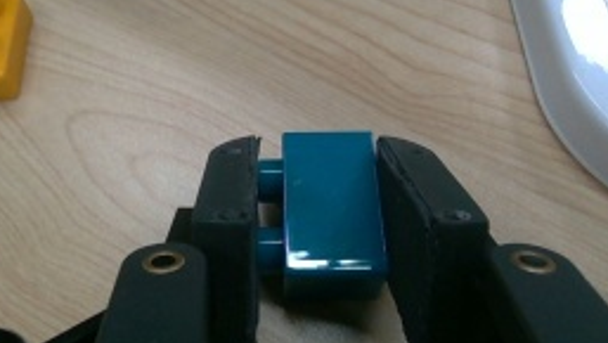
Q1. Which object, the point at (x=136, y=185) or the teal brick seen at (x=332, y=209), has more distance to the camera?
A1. The point at (x=136, y=185).

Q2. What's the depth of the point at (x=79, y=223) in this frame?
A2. 11.4 centimeters.

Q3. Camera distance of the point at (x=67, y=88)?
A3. 13.2 centimeters.

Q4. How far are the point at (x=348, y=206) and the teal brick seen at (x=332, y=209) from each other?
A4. 0.3 centimeters.

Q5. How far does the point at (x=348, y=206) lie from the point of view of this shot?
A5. 9.0 centimeters.

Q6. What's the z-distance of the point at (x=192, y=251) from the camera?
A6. 6.9 centimeters.

